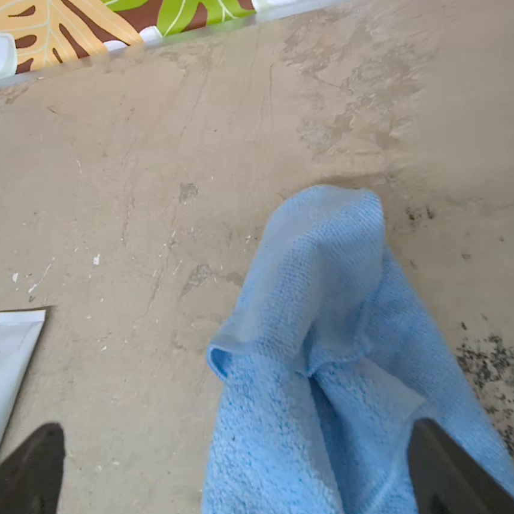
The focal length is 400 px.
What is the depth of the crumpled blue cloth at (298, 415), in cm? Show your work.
Physical span ≈ 13.5 cm
Opposite edges: (208, 462), (444, 341)
Span in pixels = √((444 − 208)² + (462 − 341)²) = 265 px
Depth = focal length × physical span / span in pixels = 400 × 13.5 / 265 = 20.4 cm
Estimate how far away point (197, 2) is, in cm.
43.5
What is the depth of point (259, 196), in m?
0.30
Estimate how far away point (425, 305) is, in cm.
23.8
